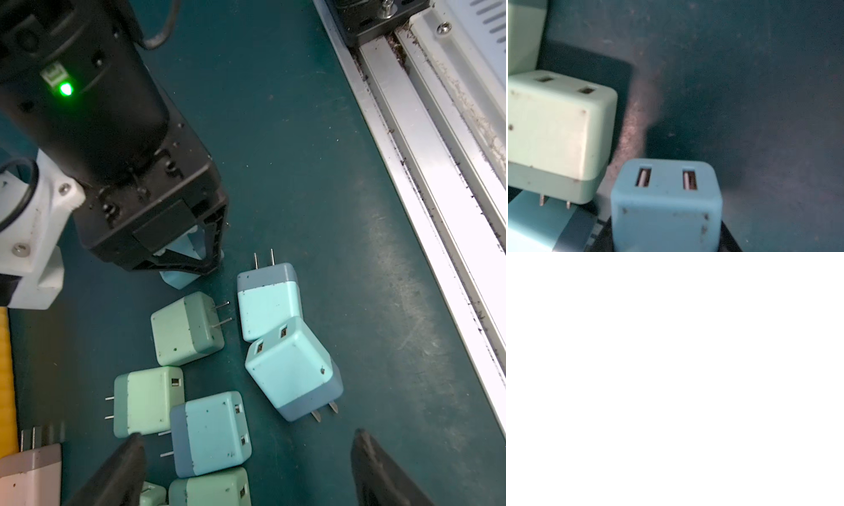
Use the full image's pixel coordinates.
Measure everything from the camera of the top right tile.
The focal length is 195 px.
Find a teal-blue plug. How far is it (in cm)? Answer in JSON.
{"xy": [667, 218], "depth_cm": 6.8}
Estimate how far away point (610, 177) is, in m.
0.11
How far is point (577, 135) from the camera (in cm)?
7.8
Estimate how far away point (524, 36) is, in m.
0.08
